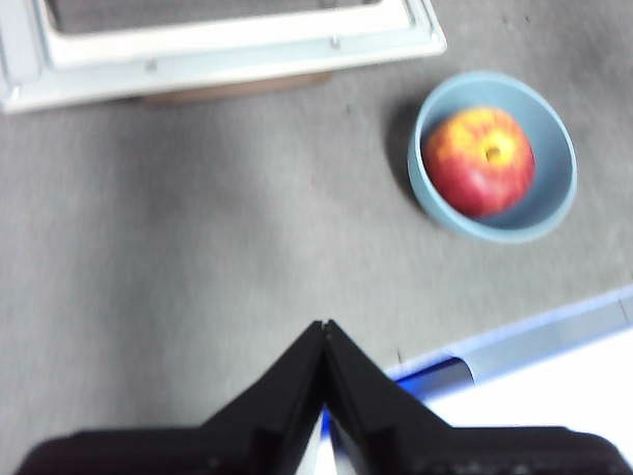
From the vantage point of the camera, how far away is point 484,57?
0.400 meters

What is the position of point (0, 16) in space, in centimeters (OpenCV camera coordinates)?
(-18.1, -12.7, 27.2)

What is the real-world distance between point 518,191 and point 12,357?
0.322m

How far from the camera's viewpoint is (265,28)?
0.312 meters

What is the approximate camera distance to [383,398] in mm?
87

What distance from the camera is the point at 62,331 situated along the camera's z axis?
283 millimetres

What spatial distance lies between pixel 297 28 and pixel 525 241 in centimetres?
23.3

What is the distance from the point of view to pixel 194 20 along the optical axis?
349 millimetres

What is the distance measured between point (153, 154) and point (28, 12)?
103 mm

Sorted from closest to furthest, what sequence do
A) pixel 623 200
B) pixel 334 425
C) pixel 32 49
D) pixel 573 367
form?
pixel 334 425
pixel 32 49
pixel 573 367
pixel 623 200

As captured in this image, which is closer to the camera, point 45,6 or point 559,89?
point 45,6

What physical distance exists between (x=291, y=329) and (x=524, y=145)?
0.193m

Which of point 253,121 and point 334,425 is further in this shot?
point 253,121

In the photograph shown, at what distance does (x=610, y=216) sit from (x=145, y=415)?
383 millimetres

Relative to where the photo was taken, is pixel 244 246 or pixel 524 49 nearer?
pixel 244 246

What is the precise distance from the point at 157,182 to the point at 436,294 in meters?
0.209

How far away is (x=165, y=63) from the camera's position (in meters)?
0.288

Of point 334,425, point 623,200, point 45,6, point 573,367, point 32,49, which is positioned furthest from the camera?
point 623,200

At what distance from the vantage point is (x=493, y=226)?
33.2cm

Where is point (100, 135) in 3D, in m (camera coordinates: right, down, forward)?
(-0.142, -0.067, 0.314)

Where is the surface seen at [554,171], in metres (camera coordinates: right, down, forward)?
(0.168, -0.047, 0.333)

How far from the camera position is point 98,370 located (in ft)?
0.924

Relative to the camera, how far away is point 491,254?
1.175 feet
